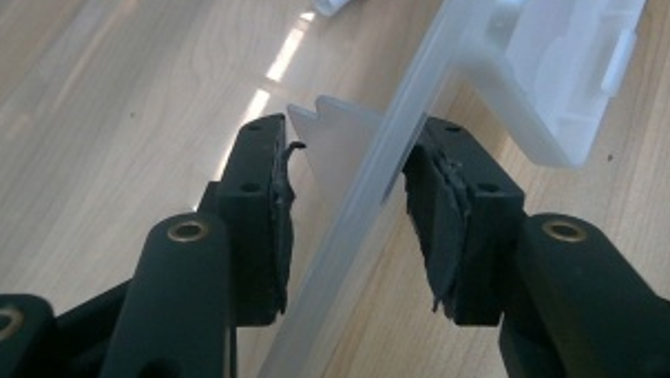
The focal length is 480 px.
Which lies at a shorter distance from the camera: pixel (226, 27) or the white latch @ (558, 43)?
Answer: The white latch @ (558, 43)
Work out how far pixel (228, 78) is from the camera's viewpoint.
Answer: 19.8 centimetres
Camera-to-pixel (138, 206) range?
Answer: 18.3 centimetres
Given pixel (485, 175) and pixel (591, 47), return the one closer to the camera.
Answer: Pixel (485, 175)
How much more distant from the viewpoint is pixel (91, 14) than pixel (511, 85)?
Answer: 11.6 centimetres
